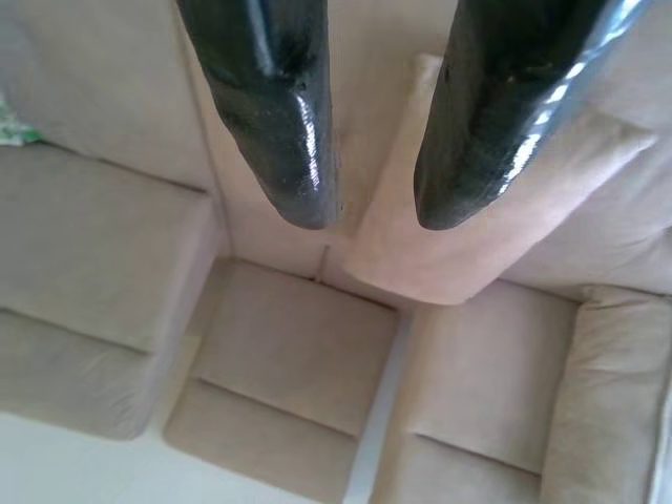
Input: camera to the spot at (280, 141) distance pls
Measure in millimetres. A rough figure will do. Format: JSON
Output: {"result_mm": 62}
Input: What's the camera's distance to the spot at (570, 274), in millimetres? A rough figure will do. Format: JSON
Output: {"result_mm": 894}
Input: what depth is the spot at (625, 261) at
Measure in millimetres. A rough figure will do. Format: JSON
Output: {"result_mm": 818}
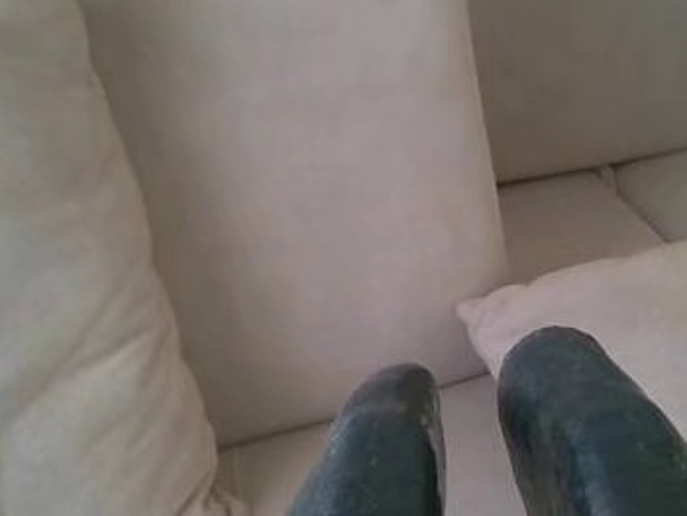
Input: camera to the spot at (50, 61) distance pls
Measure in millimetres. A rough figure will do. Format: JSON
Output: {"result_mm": 544}
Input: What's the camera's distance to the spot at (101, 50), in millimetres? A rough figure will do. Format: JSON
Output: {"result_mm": 619}
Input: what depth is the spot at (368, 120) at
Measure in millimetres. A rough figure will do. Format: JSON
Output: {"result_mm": 667}
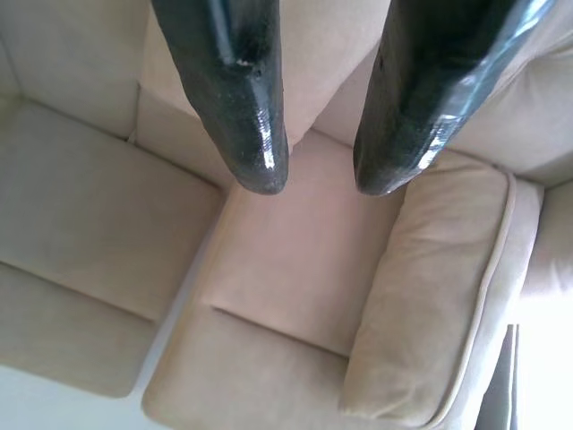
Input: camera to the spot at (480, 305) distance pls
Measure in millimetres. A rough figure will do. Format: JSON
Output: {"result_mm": 659}
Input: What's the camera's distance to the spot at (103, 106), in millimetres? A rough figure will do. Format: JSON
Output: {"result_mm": 874}
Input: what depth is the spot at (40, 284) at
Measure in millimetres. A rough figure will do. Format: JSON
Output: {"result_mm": 865}
